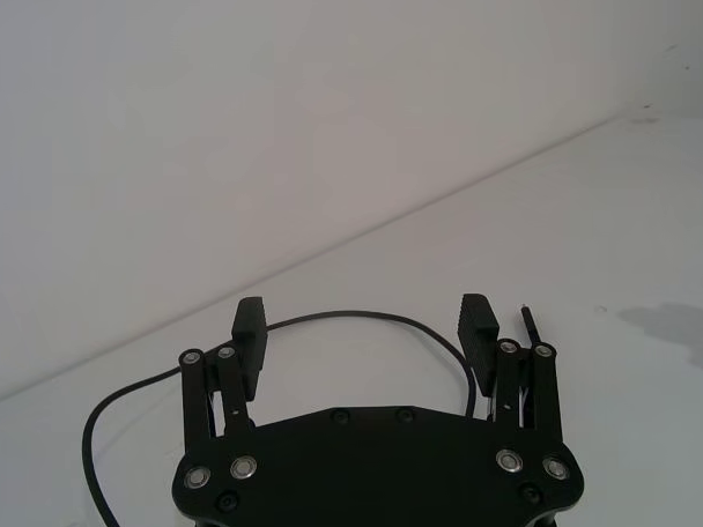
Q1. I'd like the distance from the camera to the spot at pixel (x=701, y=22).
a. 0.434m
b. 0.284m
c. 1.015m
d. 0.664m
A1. d

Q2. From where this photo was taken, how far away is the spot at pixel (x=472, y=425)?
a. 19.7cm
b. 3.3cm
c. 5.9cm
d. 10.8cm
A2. d

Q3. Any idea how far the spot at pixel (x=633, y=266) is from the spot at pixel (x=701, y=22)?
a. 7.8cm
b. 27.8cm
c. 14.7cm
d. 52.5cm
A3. d

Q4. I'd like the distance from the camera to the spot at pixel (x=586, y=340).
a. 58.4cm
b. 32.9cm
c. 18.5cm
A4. b

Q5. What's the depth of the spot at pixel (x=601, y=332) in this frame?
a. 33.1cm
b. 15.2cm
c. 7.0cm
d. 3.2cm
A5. a

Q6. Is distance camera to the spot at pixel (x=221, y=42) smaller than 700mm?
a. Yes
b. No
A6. a

